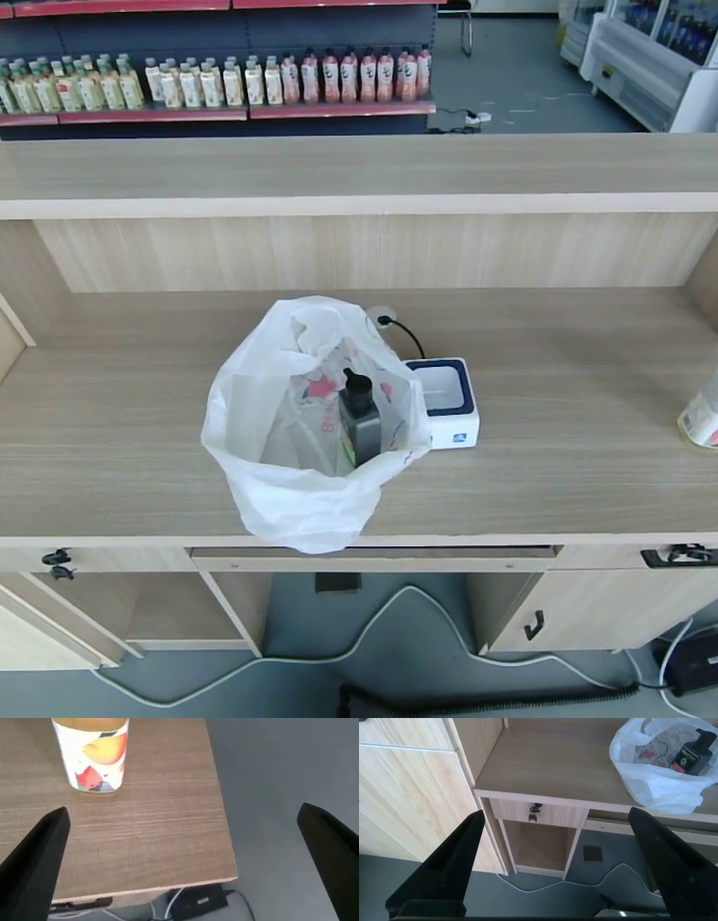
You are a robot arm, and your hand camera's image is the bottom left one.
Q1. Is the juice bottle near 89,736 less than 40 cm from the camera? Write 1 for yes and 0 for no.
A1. 1

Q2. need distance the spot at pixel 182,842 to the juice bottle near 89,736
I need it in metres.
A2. About 0.17 m.

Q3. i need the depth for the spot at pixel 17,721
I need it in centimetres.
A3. Depth: 35 cm.

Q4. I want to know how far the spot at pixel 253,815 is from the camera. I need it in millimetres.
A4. 1328 mm from the camera.

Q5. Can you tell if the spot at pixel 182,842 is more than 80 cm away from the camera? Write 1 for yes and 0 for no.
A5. 0

